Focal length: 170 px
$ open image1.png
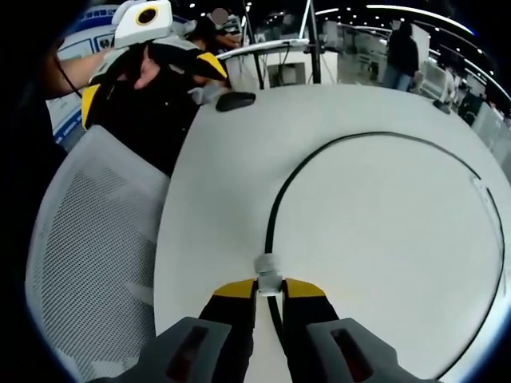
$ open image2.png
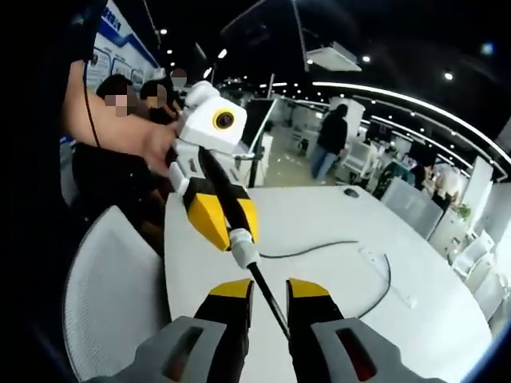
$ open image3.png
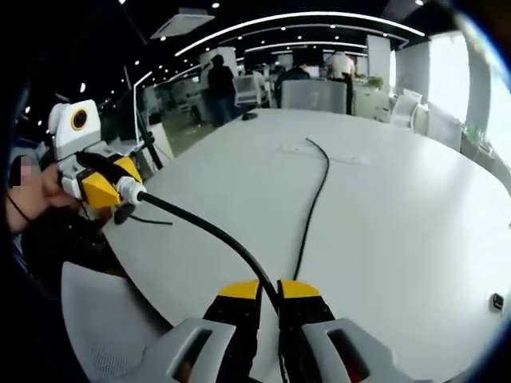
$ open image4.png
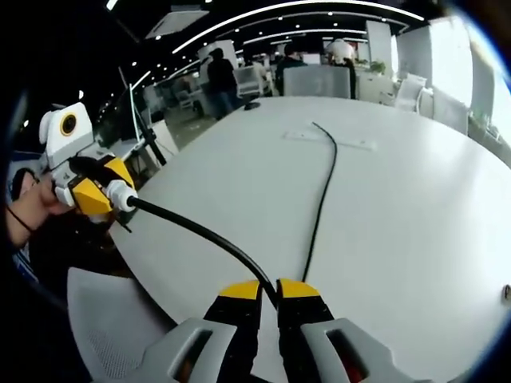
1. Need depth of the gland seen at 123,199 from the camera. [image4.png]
It's roughly 9.1 cm from the lens.
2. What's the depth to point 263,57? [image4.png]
Around 249.3 cm.
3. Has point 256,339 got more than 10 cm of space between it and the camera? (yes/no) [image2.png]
Yes.
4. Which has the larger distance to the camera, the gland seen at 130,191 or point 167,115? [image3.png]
Looks like point 167,115.
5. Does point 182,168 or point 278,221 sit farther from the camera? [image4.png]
Point 182,168, by depth.
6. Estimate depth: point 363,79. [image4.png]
Its depth is about 206.0 cm.
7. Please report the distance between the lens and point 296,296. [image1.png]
Looks like 8.1 cm.
